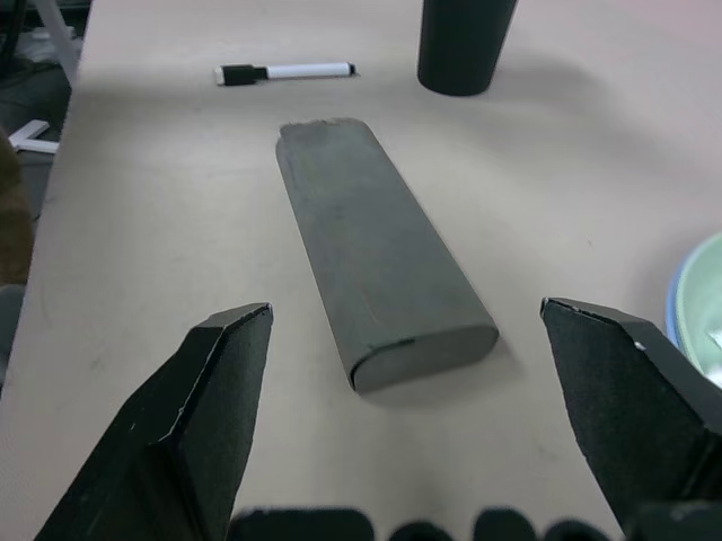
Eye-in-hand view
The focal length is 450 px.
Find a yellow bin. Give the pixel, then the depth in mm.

There isn't a yellow bin in this view.

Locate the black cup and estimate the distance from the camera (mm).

x=463, y=43, 299 mm

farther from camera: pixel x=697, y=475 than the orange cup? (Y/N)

I can't see the orange cup here.

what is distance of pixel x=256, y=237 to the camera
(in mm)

It's 214 mm away.

